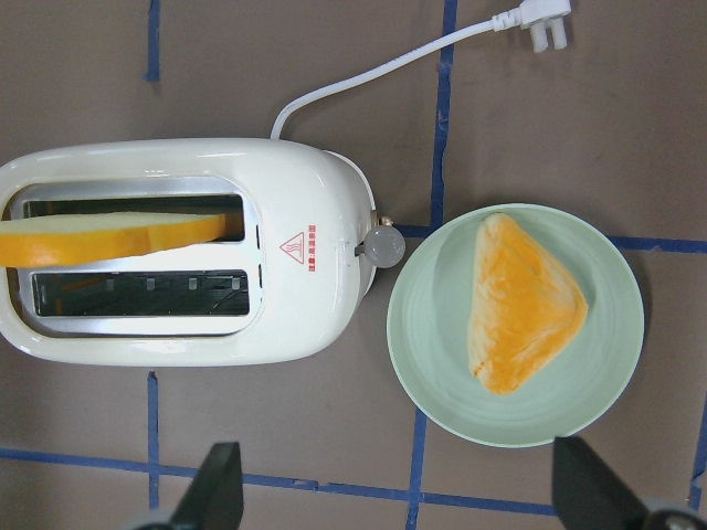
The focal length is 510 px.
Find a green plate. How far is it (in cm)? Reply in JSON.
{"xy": [570, 392], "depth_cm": 42.1}
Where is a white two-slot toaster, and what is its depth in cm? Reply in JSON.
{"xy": [268, 293], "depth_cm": 28.4}
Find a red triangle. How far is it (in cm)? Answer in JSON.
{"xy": [293, 247], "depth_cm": 27.7}
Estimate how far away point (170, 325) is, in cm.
29.8
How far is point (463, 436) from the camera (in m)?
0.42
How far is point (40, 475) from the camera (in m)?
0.50
